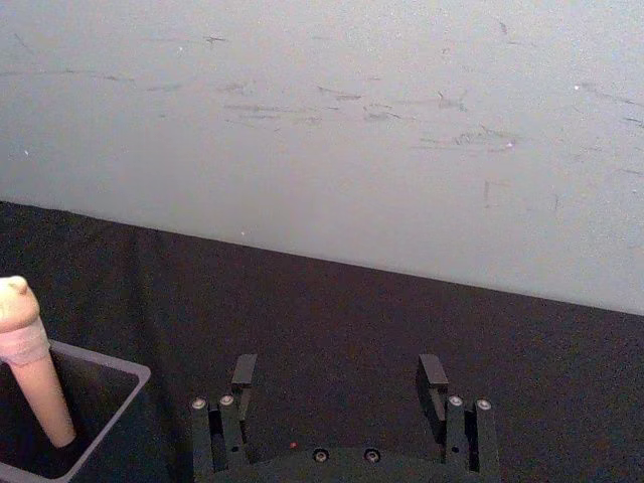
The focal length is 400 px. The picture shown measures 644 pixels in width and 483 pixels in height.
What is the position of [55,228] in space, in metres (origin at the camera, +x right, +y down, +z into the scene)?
(-0.321, -0.016, 0.479)

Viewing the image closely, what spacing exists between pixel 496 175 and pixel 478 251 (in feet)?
0.273

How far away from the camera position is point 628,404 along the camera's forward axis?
0.307 meters

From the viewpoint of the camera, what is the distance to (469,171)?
369mm

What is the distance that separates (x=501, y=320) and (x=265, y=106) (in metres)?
0.309

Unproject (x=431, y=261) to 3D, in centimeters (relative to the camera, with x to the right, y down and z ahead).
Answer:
(12.1, 2.1, 42.8)

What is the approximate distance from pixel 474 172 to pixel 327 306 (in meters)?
0.188

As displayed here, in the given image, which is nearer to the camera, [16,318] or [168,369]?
[16,318]

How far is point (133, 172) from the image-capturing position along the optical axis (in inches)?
18.36

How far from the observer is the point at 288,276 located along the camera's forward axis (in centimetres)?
42.2

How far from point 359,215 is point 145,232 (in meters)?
0.261

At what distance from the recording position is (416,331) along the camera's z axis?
362 mm

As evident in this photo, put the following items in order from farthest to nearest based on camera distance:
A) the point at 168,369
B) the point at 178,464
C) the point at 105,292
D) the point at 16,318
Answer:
the point at 105,292 → the point at 168,369 → the point at 178,464 → the point at 16,318

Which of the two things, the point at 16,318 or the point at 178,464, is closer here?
the point at 16,318

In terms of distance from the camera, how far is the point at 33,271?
0.412m

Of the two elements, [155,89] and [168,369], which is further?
[155,89]

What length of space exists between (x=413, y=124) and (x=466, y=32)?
0.270ft

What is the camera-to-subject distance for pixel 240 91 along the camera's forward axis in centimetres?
38.4

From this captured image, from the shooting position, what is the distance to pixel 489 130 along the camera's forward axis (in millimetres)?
346

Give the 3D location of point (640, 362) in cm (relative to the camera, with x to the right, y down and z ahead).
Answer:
(28.1, 10.6, 34.3)

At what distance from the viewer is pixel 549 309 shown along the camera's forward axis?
1.296ft

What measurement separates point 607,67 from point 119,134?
47.0 cm

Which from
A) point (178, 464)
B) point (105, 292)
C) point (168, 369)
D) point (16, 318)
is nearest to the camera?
point (16, 318)
